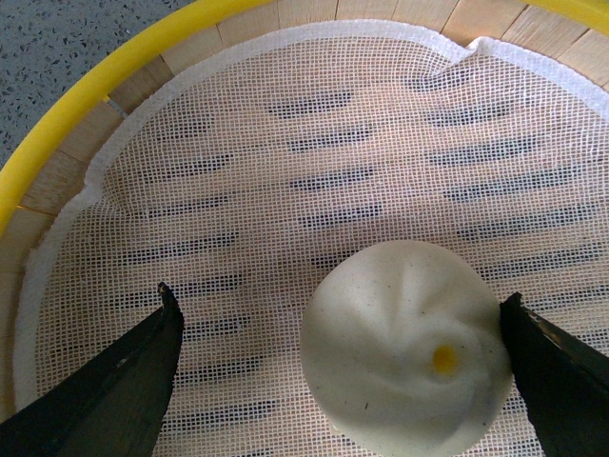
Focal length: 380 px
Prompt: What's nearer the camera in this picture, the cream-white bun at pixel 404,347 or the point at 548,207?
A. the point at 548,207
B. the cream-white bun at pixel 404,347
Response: B.

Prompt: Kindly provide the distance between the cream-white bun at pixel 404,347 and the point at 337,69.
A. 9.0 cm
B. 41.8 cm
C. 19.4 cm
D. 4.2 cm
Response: A.

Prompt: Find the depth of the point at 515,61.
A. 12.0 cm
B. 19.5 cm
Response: A.

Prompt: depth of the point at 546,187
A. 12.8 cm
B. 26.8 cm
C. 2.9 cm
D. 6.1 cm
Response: A.

